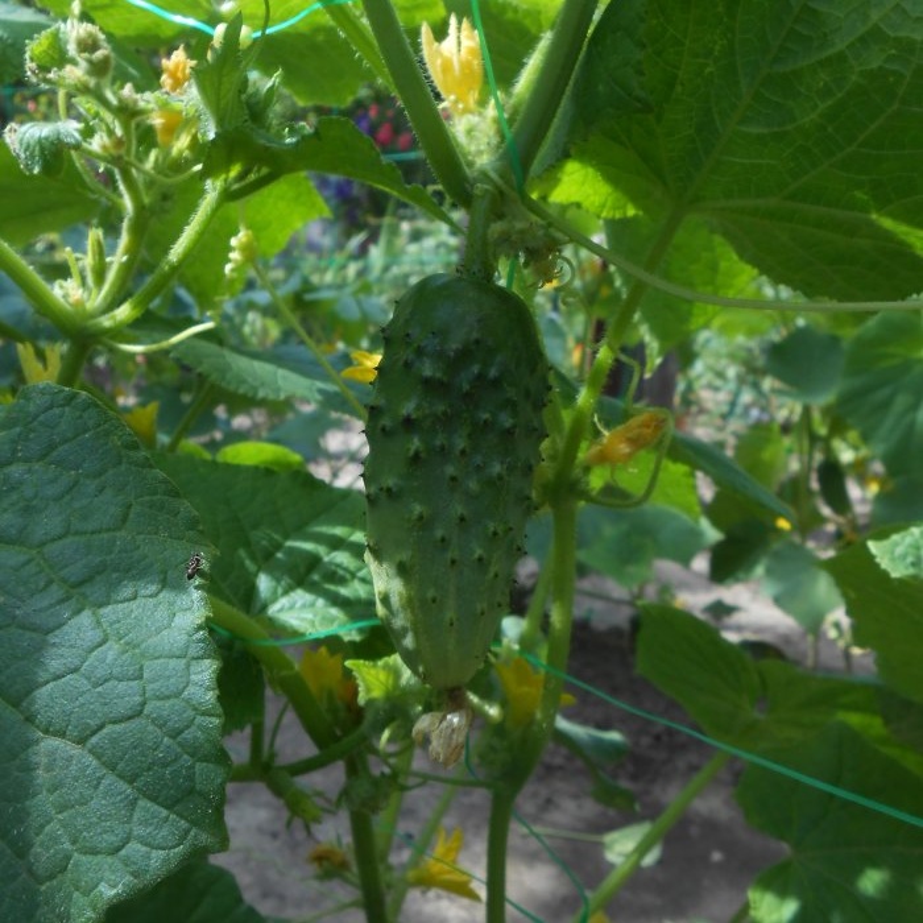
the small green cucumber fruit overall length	8.4 cm
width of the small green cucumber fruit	3.4 cm
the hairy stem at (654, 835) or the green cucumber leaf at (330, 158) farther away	the hairy stem
